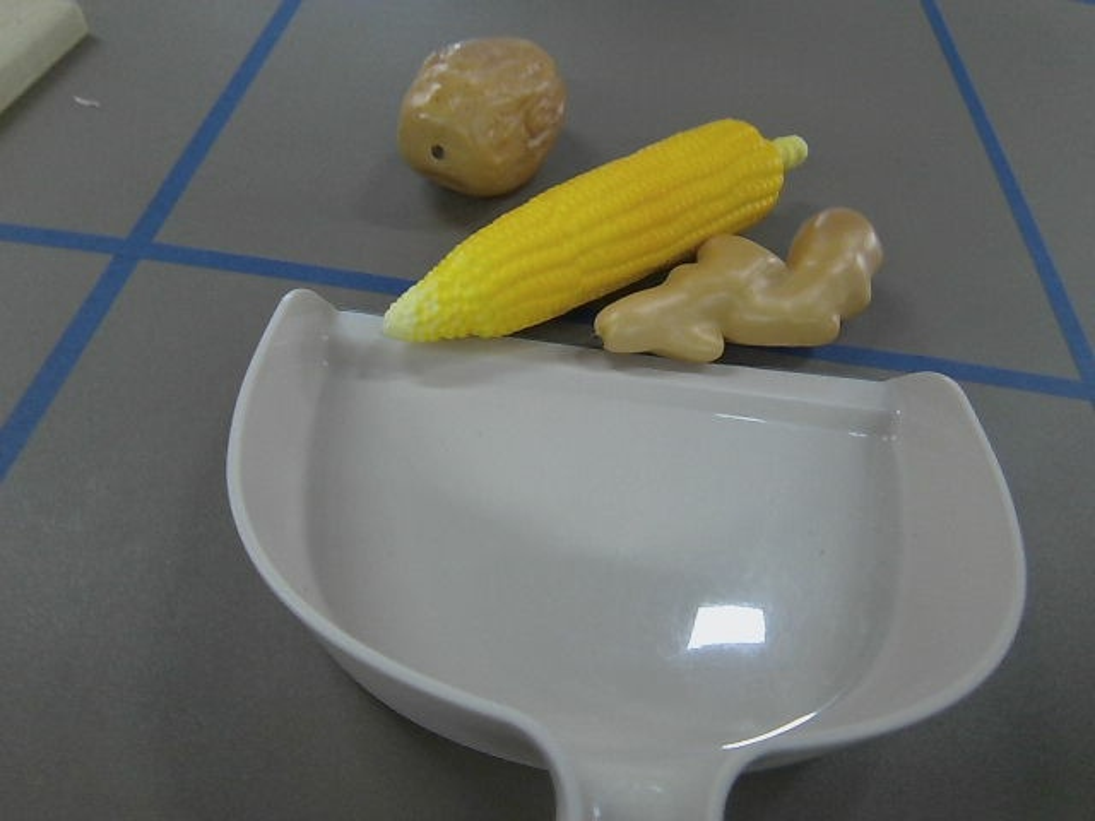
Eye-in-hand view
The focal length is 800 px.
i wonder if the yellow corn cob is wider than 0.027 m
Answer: yes
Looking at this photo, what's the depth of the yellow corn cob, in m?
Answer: 0.293
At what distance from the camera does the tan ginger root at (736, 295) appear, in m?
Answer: 0.297
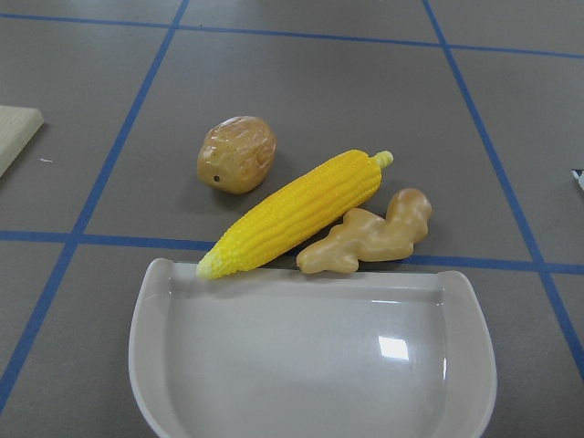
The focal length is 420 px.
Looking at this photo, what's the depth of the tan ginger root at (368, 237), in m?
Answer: 0.336
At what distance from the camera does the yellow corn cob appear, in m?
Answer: 0.336
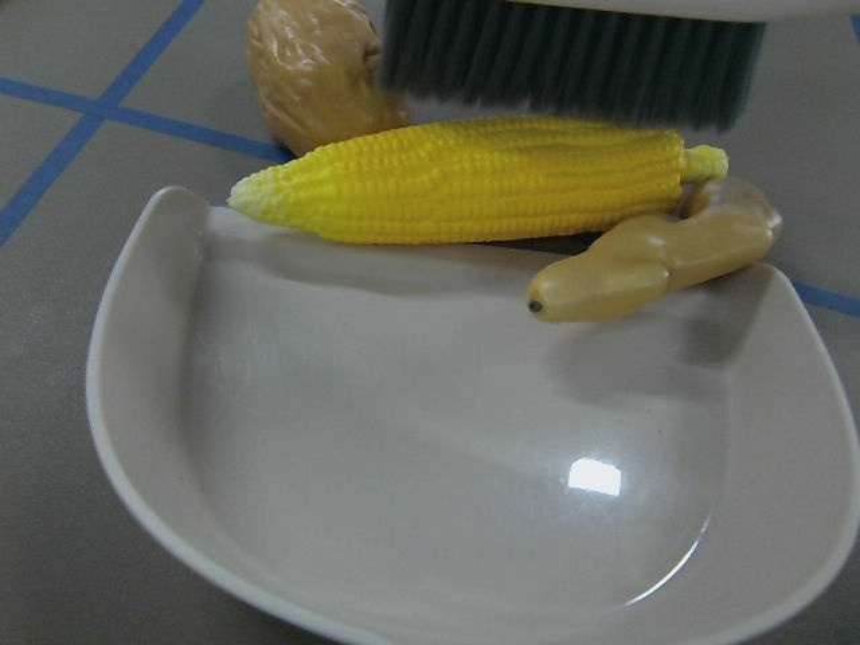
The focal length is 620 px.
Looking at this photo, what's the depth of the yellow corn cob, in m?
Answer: 0.237
